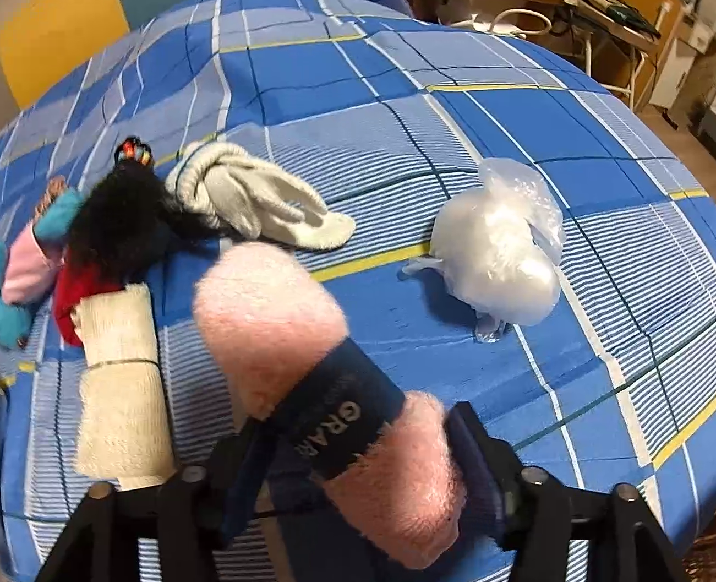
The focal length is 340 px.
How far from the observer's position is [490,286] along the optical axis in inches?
4.95

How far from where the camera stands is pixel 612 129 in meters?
0.232

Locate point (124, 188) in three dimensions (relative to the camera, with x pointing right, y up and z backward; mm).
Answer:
(-129, 59, -149)

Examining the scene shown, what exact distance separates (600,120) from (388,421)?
1.113ft

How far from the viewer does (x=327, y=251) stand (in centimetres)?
17.8

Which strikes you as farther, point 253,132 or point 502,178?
point 253,132

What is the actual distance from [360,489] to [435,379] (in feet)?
0.215

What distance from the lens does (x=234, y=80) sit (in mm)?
274

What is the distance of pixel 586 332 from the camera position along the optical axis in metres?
0.144

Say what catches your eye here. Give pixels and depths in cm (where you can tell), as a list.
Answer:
- pink fluffy roll [309, 367]: 9.2 cm
- cream rolled towel [117, 373]: 12.9 cm
- blue checked bed [475, 125]: 22.5 cm
- white plastic bag [497, 258]: 12.5 cm
- dark blue band [342, 412]

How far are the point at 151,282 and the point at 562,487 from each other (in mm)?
220

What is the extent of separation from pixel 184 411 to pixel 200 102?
295 mm

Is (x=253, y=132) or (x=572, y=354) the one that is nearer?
(x=572, y=354)

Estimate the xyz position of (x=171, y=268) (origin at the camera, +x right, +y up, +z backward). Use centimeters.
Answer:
(-11.3, 1.5, -18.3)

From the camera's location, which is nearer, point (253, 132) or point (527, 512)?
point (527, 512)

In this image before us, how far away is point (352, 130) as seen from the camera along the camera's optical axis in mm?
225

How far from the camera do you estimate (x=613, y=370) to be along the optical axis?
0.432ft

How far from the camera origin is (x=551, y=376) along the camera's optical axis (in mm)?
135
